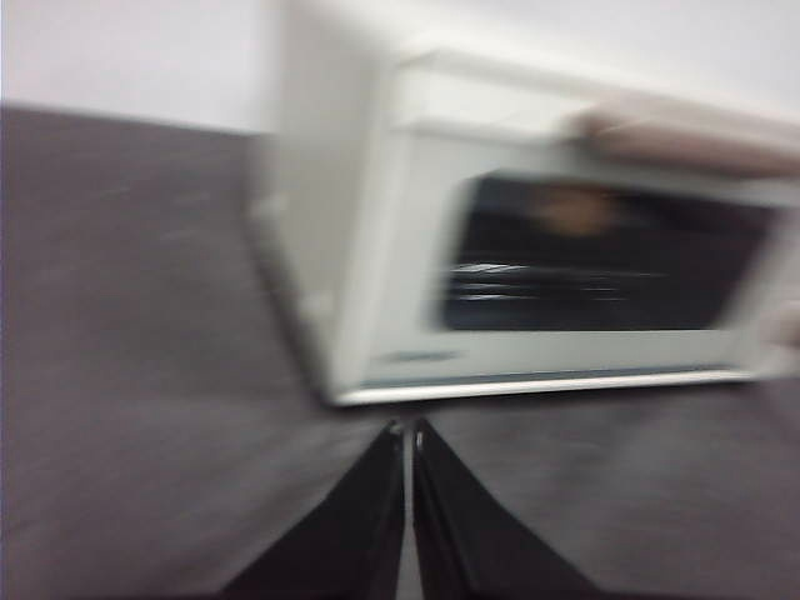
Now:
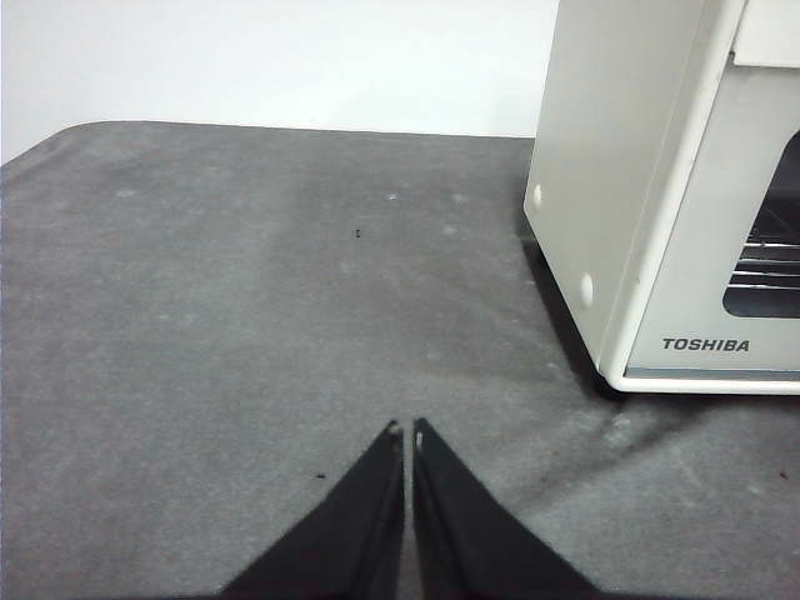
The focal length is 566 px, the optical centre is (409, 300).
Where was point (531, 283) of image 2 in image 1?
[266, 293]
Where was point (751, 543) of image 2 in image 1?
hidden
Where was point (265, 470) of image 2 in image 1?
out of view
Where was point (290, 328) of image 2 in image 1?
out of view
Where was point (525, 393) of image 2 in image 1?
[258, 411]
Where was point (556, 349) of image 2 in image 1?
[291, 362]
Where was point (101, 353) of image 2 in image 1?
out of view
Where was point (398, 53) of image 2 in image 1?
[120, 29]
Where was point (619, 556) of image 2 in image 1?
hidden
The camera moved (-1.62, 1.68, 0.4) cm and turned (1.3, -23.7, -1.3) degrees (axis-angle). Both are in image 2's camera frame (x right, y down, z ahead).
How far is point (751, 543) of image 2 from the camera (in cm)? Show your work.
Same point in image 1: hidden, so can't triangulate
Depth by eye ≈ 23.8 cm
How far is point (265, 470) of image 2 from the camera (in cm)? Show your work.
Same point in image 1: out of view, so can't triangulate
Depth by eye ≈ 26.2 cm
